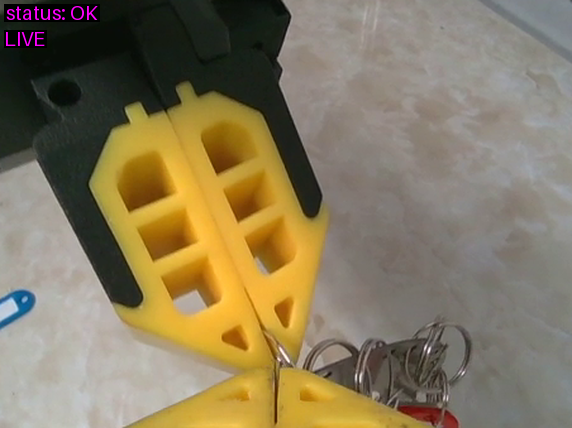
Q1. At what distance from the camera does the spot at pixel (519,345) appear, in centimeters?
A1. 35.0

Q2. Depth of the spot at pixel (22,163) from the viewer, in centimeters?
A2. 13.5

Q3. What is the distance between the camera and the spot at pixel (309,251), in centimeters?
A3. 11.0

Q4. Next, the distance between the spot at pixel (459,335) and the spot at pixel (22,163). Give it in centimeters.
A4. 30.9

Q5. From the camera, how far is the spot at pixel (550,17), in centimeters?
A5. 61.4

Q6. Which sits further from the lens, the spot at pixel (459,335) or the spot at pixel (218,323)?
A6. spot at pixel (459,335)

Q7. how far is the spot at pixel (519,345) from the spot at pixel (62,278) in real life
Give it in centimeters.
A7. 33.4

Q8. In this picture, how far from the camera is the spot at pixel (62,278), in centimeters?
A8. 36.8

